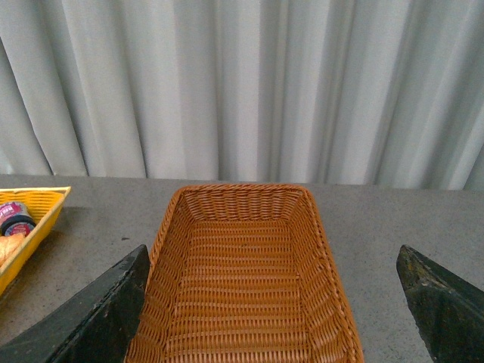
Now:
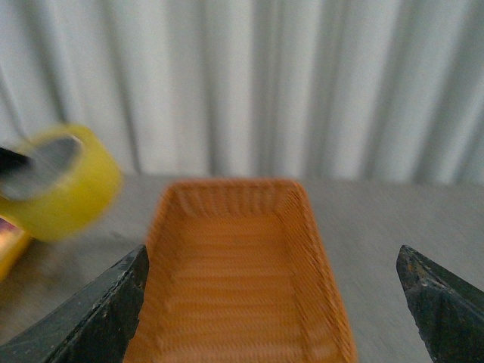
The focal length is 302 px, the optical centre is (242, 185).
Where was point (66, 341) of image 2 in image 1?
on the gripper
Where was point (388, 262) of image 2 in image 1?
hidden
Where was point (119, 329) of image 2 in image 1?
on the gripper
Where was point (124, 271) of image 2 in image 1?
on the gripper
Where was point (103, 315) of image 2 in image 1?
on the gripper
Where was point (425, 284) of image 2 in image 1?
on the gripper
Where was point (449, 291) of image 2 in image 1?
on the gripper
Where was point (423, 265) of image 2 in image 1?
on the gripper
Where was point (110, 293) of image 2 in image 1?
on the gripper
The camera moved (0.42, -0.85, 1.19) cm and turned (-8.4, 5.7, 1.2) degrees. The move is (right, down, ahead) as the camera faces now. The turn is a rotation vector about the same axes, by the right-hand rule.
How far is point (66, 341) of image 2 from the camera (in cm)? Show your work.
In image 1: it moves with the camera, so can't triangulate
Depth by eye: about 6.1 cm
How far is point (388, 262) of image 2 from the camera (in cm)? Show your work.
In image 1: hidden, so can't triangulate
Depth by eye: about 44.4 cm
